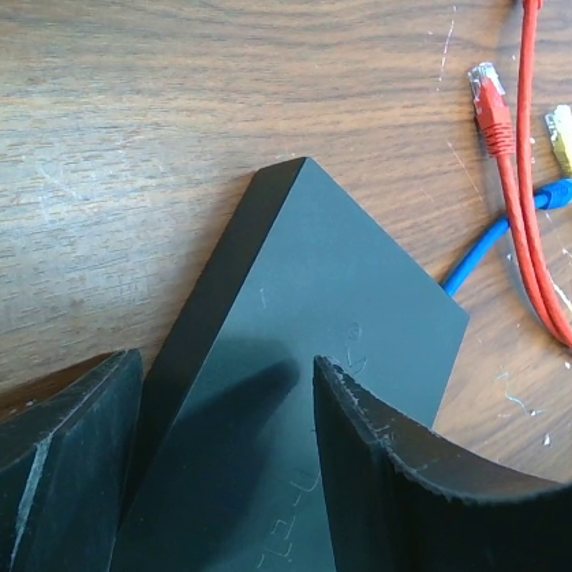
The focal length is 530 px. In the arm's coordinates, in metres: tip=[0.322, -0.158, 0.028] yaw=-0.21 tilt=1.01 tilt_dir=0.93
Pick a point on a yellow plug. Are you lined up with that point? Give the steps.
Yellow plug: at (568, 146)
Spot straight below the gripper: (225, 365)
Gap right in the picture ≈ 0.228 m
Gap up in the picture ≈ 0.102 m
Picture right, in the arm's axes = (cos(yaw), sin(yaw)) = (cos(-0.21), sin(-0.21)) = (0.978, -0.208)
Picture up, in the arm's axes = (-sin(yaw), cos(yaw)) = (0.208, 0.978)
Move = gap right × picture right + gap up × picture up = 0.228 × (0.978, -0.208) + 0.102 × (0.208, 0.978) = (0.244, 0.052) m
Goal = tip + move = (0.322, -0.158) + (0.244, 0.052) = (0.566, -0.106) m
Length of the move = √(0.244² + 0.052²) = 0.249 m
Lined up (within 0.02 m)? 0.249 ≥ 0.02, so no
